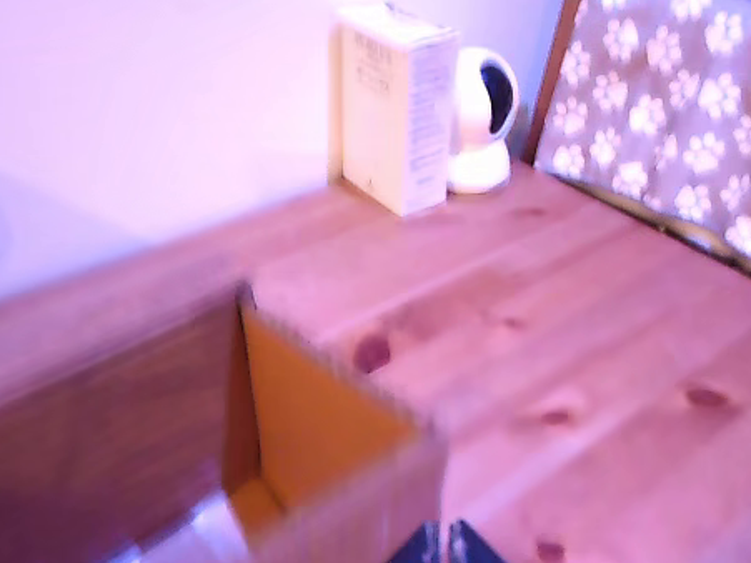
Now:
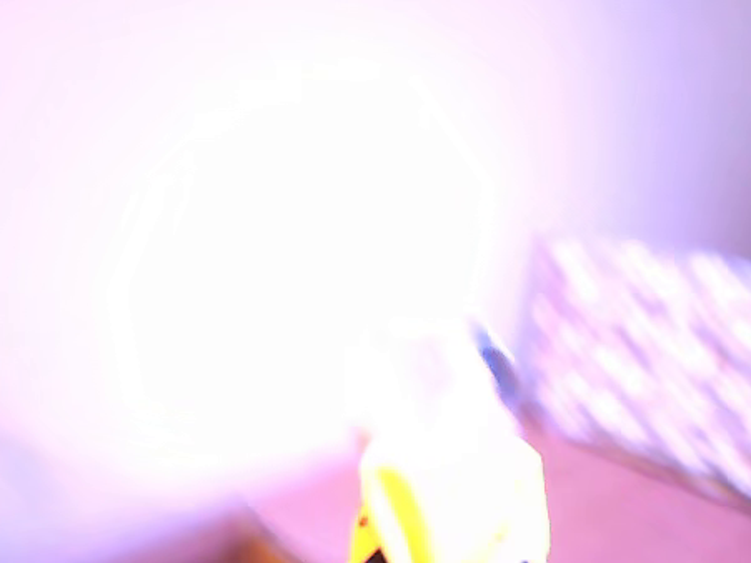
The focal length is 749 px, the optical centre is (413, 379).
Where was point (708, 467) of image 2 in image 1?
[702, 214]
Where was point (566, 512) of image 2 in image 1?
[552, 256]
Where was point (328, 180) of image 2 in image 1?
out of view
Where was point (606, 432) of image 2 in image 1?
[601, 168]
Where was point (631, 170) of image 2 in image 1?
out of view
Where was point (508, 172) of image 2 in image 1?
out of view
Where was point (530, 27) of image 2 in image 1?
out of view
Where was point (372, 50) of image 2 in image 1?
out of view
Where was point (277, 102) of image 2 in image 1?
out of view
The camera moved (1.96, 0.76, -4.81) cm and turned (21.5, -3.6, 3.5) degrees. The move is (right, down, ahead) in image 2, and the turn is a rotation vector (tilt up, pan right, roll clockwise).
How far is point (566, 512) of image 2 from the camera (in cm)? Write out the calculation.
Same point in image 1: (552, 256)
Lens distortion: small
Corrected for the turn = (552, 256) rotated by (-21.5, 3.6, -3.5) degrees = (604, 531)
Shift in x = 604 − 566 = 38 px
Pixels from centre = 604 − 413 = 191 px
Depth = (focal length × move right − pixels from centre × move ahead) ÷ shift = (749 × 1.96 − 191 × (-4.81)) ÷ 38 = (1468.04 − (-918.71)) ÷ 38 = 2386.75 ÷ 38 = 62.8 cm
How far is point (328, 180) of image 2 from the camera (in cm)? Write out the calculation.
Same point in image 1: out of view, so can't triangulate
Estimated depth ≈ 64.5 cm
